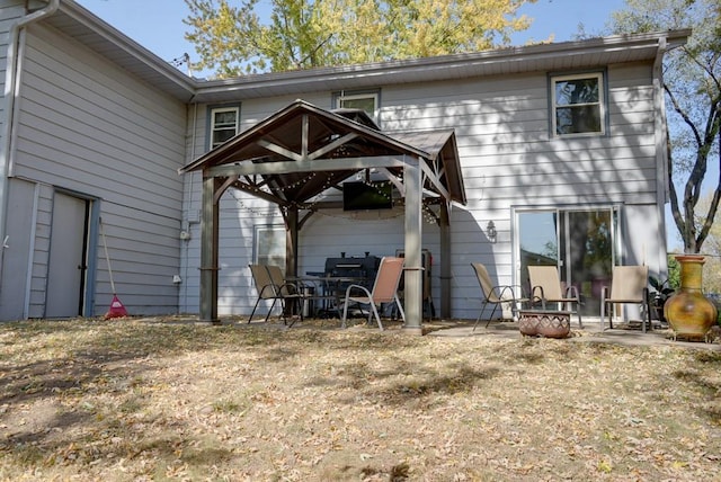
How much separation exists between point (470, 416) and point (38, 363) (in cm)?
335

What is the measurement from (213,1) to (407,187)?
43.7ft

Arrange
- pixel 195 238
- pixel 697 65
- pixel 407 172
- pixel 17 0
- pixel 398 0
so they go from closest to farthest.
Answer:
pixel 407 172 → pixel 17 0 → pixel 195 238 → pixel 697 65 → pixel 398 0

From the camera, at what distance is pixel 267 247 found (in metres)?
9.76

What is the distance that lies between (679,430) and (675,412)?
248mm

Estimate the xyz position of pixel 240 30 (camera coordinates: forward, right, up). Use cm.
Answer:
(1653, -367, 642)

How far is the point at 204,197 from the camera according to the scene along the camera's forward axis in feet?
22.5

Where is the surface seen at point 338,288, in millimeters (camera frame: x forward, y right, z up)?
(7758, -315, -686)

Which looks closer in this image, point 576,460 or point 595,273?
point 576,460

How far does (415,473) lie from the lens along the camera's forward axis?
2.56 meters

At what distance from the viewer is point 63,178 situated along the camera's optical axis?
783cm

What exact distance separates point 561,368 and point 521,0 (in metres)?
14.1

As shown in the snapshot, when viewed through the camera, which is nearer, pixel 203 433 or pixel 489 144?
pixel 203 433

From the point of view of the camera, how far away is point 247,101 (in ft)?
33.2

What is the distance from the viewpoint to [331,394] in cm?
354

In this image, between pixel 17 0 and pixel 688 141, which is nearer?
pixel 17 0

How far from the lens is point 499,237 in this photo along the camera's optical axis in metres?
8.54

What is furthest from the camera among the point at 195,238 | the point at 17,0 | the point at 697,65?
the point at 697,65

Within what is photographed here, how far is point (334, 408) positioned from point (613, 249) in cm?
612

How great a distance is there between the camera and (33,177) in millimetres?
7301

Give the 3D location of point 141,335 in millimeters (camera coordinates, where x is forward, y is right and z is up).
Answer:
(5590, -2263, -972)

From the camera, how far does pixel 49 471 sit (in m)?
2.69

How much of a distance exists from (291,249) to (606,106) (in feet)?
17.9
